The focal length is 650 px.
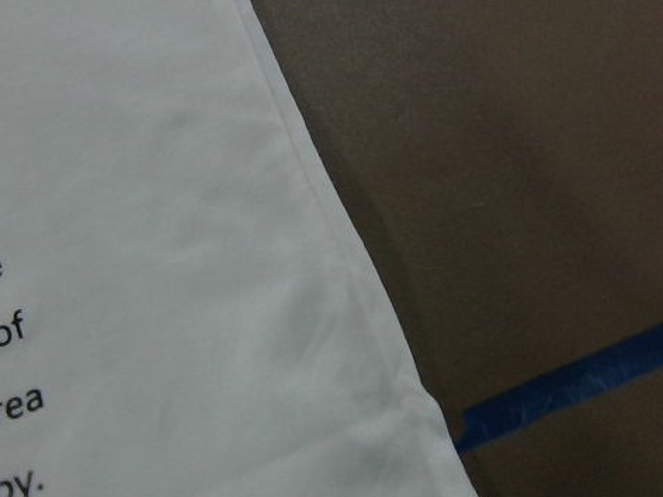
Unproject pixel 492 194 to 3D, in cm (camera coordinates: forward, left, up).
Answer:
(19.3, -4.7, 1.6)

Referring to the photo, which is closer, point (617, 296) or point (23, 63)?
point (617, 296)

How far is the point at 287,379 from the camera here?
18.2cm

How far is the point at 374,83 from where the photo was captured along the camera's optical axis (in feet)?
0.677

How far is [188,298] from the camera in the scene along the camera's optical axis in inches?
7.57

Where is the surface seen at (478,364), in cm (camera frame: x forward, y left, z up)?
(18.2, -4.0, -3.2)

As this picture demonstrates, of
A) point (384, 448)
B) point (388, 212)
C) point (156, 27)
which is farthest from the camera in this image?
point (156, 27)

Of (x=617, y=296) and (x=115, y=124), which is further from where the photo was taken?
(x=115, y=124)

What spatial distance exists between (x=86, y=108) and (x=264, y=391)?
11.2 cm

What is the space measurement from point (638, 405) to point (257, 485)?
0.337 ft

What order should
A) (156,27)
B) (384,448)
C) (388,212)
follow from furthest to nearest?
(156,27) > (388,212) > (384,448)

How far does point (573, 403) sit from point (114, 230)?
0.468ft

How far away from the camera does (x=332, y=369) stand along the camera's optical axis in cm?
18.1

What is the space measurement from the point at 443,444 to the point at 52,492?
11.1 centimetres

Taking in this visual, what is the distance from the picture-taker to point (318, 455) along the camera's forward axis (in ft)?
0.579

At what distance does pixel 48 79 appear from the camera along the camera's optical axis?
219 millimetres

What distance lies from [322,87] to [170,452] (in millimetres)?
120

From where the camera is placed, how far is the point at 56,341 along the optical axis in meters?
0.194

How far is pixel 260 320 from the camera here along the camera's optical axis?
7.38 inches

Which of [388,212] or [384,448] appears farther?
[388,212]

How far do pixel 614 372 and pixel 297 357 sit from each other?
85mm

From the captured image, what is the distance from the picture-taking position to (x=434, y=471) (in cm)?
17.2

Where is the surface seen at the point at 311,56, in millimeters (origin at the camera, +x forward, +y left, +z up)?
(211, 7, 63)
